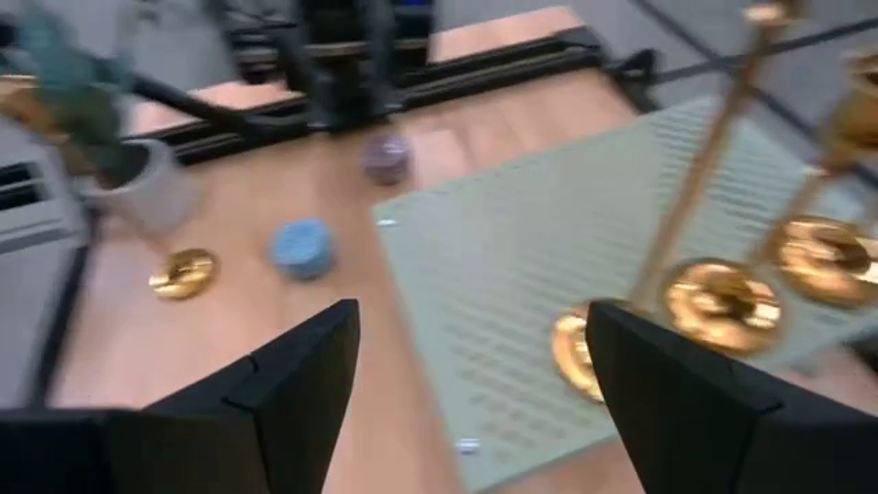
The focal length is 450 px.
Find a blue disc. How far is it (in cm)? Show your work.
Location: (303, 240)
Opposite edges: (272, 249), (332, 249)
Span in pixels = 332 - 272 = 60 px
Actual span ≈ 6.1 cm
Depth = focal length * actual span / span in pixels = 450 * 6.1 / 60 = 45.8 cm
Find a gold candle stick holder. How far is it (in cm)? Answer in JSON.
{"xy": [184, 276], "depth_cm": 49.3}
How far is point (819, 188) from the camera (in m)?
0.185
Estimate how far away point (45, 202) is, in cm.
59.7
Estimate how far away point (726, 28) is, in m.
2.152
